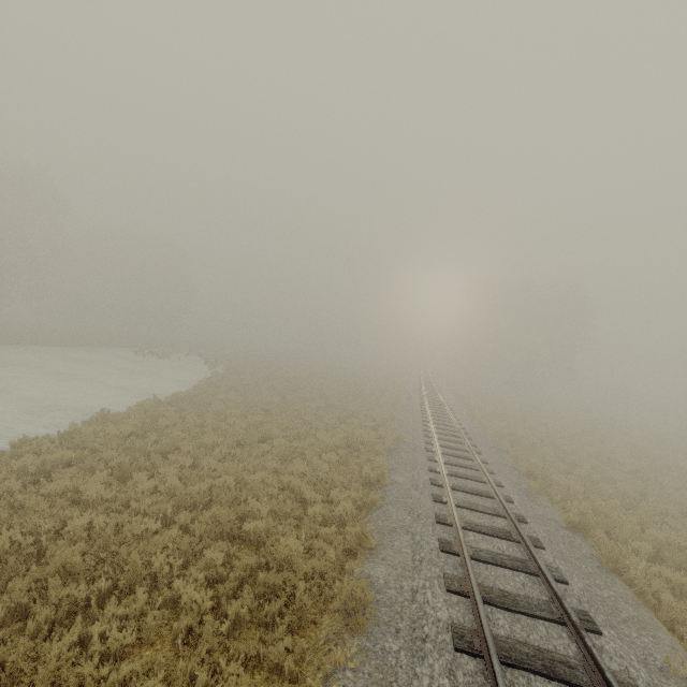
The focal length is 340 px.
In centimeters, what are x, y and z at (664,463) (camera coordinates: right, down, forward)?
(1847, 688, 1973)

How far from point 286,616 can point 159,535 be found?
3.30m

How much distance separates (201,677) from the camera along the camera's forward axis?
440 cm

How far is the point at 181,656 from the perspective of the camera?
4871 millimetres

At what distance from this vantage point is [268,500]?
9.34 meters

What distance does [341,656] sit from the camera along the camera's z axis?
15.5 feet

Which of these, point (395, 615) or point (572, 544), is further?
point (572, 544)

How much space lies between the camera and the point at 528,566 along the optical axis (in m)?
7.19

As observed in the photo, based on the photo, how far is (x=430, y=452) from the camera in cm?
1445

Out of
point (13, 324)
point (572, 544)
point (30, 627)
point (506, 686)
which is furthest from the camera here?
point (13, 324)

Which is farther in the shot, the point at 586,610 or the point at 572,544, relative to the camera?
the point at 572,544

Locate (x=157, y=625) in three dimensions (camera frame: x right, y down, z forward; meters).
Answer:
(-2.91, 4.40, 5.37)

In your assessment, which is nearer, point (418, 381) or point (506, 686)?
point (506, 686)

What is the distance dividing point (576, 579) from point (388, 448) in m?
8.54

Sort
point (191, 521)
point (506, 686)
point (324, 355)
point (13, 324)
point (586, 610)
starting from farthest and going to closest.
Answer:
point (324, 355)
point (13, 324)
point (191, 521)
point (586, 610)
point (506, 686)

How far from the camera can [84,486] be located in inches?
317

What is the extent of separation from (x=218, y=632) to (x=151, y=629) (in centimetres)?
95
